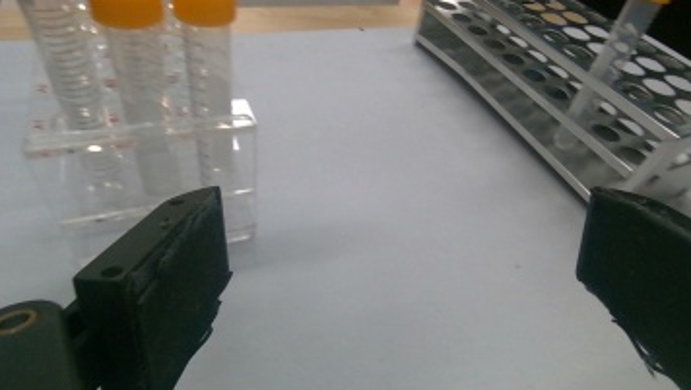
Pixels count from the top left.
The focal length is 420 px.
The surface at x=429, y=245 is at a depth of 23.4 cm.
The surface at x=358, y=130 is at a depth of 29.9 cm.
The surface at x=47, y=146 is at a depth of 14.6 cm.
